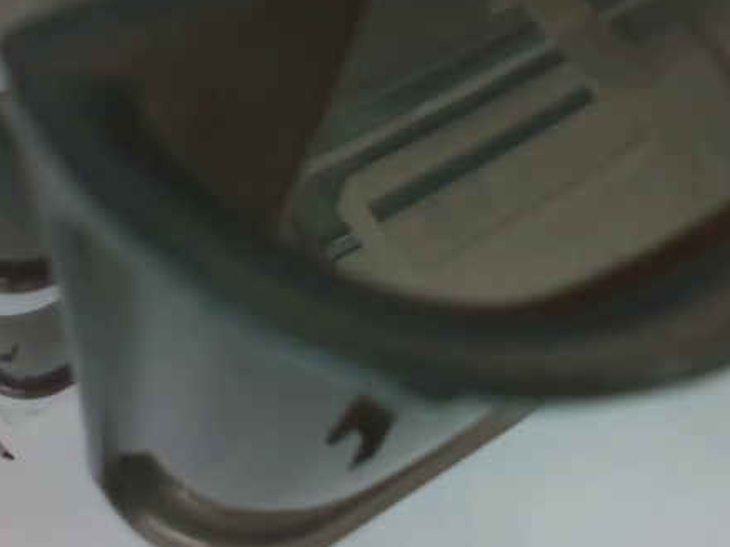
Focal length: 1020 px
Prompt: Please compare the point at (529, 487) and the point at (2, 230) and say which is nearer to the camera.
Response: the point at (2, 230)

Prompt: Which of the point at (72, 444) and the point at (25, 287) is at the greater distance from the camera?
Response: the point at (72, 444)

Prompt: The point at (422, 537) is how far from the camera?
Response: around 286 millimeters

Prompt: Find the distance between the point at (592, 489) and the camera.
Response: around 302 millimeters

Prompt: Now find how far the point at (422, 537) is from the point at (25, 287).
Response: around 145 millimeters

